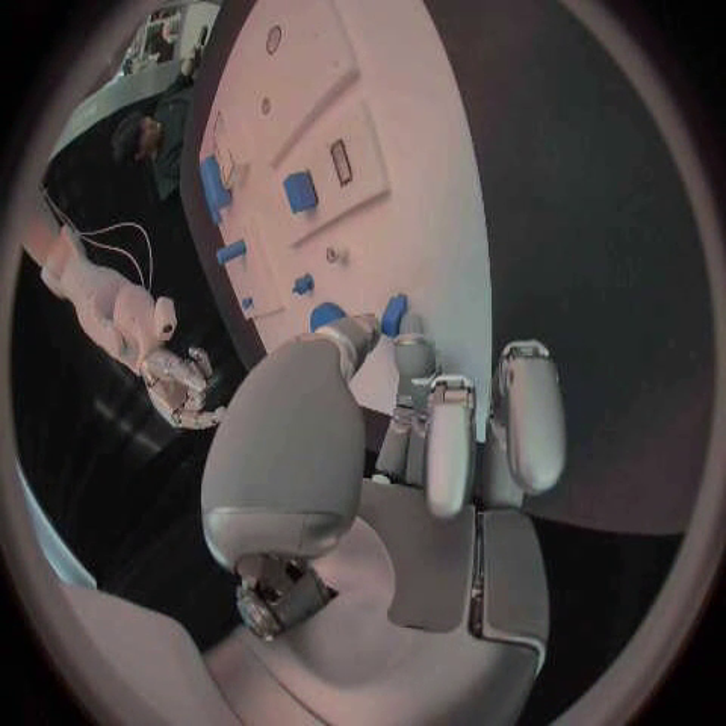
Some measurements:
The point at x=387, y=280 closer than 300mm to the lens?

yes

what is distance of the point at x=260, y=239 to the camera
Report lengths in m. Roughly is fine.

0.21

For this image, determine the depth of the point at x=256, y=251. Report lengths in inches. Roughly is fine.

9

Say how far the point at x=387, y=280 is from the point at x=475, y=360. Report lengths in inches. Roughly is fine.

3

